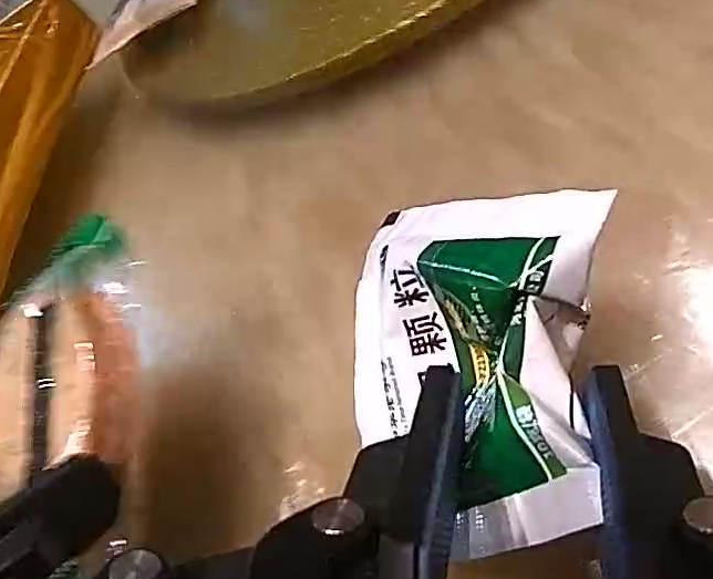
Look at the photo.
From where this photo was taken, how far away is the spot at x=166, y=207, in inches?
around 11.2 in
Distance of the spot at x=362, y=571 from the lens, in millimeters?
around 78 mm
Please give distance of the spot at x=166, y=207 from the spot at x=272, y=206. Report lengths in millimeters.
around 66 mm
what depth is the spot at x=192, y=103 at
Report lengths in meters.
around 0.276 m
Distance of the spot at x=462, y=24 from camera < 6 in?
no
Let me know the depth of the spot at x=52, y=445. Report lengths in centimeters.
around 15.3 cm
